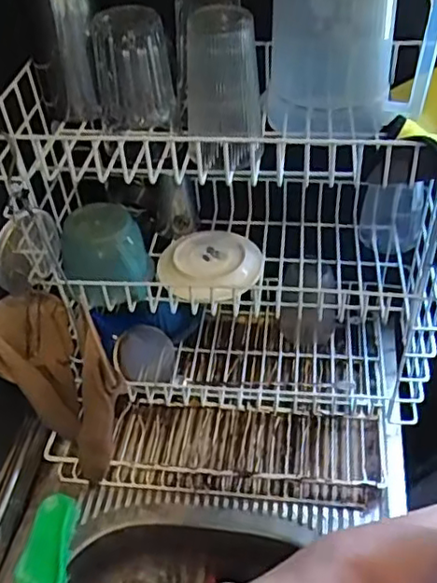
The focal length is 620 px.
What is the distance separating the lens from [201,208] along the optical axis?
2.788 feet

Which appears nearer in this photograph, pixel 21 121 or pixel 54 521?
pixel 21 121

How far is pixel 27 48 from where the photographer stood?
25.89 inches

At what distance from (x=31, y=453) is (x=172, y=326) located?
0.258 m

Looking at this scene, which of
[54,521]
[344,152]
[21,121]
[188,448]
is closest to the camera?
[344,152]

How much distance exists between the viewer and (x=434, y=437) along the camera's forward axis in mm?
1089

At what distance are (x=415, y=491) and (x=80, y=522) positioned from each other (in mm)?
617

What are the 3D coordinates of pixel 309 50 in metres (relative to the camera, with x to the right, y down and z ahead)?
(0.102, -0.271, 0.683)

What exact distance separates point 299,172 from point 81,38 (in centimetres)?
28.0

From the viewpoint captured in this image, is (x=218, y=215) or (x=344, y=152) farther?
(x=218, y=215)

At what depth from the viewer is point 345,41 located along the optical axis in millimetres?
666

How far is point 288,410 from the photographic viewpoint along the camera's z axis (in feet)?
2.812

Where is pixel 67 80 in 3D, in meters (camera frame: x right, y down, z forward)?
(-0.169, -0.237, 0.688)

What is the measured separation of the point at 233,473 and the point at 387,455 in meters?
0.212

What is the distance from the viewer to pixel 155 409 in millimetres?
882

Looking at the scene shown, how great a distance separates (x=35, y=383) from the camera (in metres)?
0.742

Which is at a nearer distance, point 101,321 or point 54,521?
point 54,521

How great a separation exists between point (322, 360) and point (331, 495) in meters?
0.202

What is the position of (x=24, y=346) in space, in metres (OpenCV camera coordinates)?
(-0.226, 0.064, 0.726)

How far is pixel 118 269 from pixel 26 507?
330 millimetres

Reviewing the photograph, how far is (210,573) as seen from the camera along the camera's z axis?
827 mm

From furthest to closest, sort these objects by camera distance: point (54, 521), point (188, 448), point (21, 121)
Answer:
point (188, 448) → point (54, 521) → point (21, 121)

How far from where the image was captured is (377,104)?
0.634 metres
